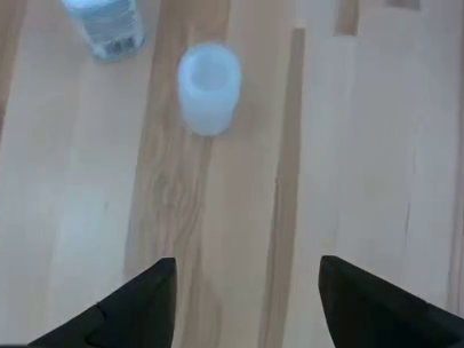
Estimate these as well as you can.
What distance lies between the plain white tub-like bottle located at x=208, y=70 and the tips of the gripper?
=> about 4.5 inches
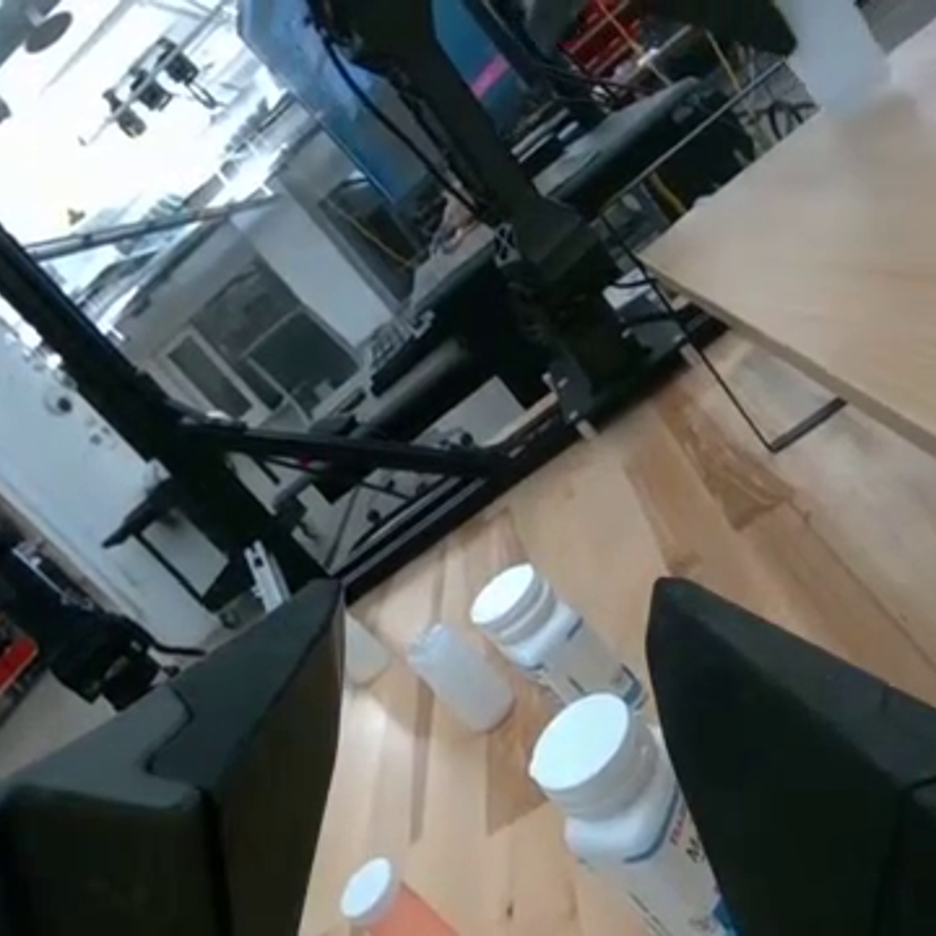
What distance lies between the white labelled bottle located at x=448, y=661 and the tips of the gripper?
=> about 14.6 inches
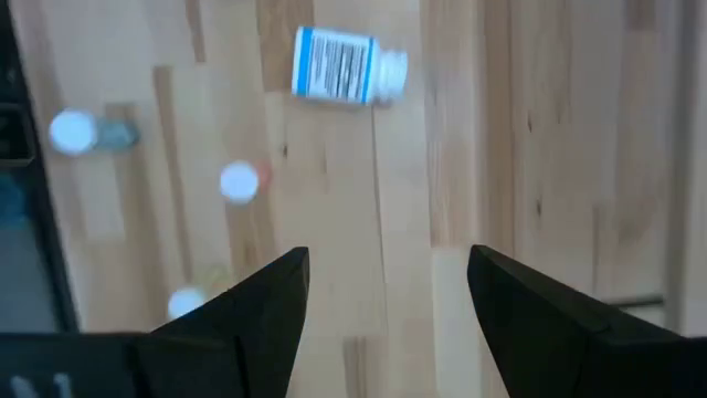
What distance lies between the white bottle located at x=349, y=72 and the tips of the gripper?
=> about 7.3 inches
